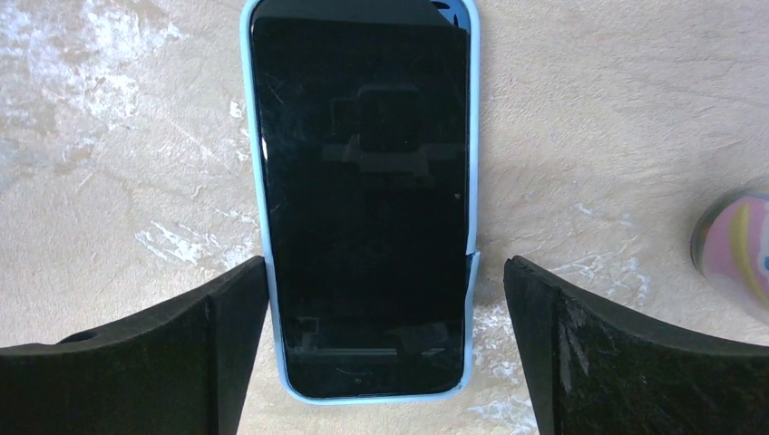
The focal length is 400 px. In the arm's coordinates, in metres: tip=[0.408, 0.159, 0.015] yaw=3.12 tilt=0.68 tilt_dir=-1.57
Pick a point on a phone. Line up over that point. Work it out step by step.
Phone: pixel (363, 200)
Spot straight below the gripper: (387, 264)
Error right in the picture ≈ -0.009 m
Error up in the picture ≈ 0.026 m
Picture right, in the arm's axes = (cos(yaw), sin(yaw)) = (cos(3.12), sin(3.12)) = (-1.000, 0.022)
Picture up, in the arm's axes = (-sin(yaw), cos(yaw)) = (-0.022, -1.000)
Move = error right × picture right + error up × picture up = -0.009 × (-1.000, 0.022) + 0.026 × (-0.022, -1.000) = (0.008, -0.026) m
Goal = tip + move = (0.408, 0.159) + (0.008, -0.026) = (0.416, 0.133) m
Distance to move = √(0.008² + (-0.026)²) = 0.027 m
Lined up already (within 0.02 m)? 0.027 ≥ 0.02, so no
